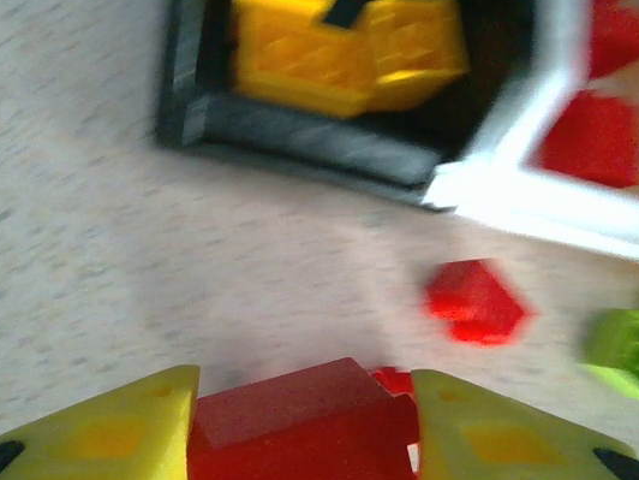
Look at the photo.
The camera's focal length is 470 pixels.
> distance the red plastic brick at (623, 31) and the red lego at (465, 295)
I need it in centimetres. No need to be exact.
16 centimetres
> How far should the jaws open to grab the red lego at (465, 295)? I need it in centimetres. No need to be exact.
4 centimetres
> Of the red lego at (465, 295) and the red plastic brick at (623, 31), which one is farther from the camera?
The red plastic brick
